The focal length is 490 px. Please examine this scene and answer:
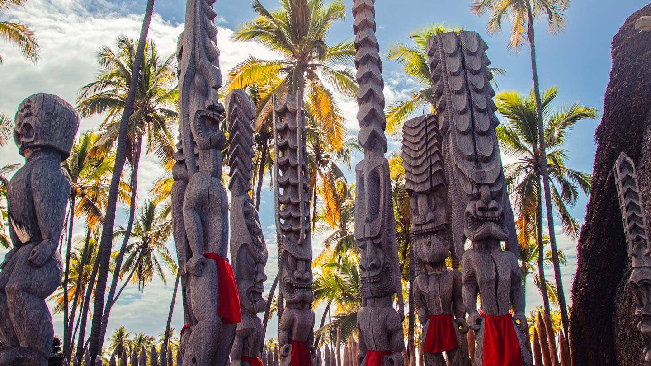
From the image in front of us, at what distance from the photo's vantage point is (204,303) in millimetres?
3736

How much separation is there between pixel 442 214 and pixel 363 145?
131 cm

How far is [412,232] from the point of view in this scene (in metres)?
6.28

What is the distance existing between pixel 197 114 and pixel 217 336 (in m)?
1.93

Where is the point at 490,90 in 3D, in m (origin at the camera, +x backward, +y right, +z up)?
(-5.46, 1.83, 1.02)

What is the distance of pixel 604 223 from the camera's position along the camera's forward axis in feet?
31.9

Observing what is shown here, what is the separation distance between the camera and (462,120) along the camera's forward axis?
510 cm

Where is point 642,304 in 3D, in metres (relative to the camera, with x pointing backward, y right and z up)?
(-6.82, 4.36, -1.67)

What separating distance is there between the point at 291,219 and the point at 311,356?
1862 mm

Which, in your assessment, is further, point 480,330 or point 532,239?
point 532,239

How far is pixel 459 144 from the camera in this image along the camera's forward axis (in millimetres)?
5004

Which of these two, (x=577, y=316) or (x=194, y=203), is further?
(x=577, y=316)

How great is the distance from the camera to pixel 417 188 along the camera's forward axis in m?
6.36

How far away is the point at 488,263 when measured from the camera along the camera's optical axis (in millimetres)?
4547

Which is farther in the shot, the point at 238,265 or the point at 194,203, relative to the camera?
the point at 238,265

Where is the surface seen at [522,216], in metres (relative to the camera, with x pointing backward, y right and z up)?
(-19.25, 7.68, -1.31)

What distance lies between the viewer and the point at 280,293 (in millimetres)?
6836

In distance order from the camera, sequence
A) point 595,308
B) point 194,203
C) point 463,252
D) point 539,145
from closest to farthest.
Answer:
point 194,203 → point 463,252 → point 595,308 → point 539,145

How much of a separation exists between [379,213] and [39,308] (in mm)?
3457

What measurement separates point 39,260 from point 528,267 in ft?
81.0

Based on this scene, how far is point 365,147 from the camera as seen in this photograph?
240 inches

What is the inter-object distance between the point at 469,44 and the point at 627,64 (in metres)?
6.98

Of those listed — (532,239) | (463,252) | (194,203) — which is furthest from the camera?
(532,239)
